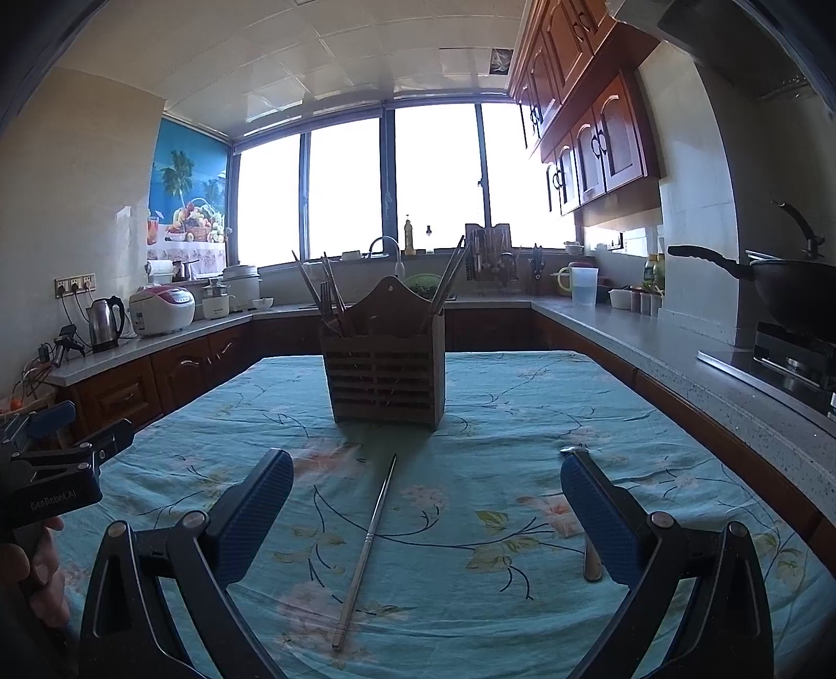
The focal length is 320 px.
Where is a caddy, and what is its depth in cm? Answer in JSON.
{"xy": [385, 360], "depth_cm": 36.1}
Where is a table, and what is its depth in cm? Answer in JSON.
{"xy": [652, 418], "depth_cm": 33.3}
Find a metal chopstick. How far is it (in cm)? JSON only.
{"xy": [365, 548], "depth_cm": 19.1}
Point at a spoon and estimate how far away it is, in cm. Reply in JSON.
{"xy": [593, 568], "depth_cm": 15.1}
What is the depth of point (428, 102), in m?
1.673
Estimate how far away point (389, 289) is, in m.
0.404
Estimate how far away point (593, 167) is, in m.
0.995
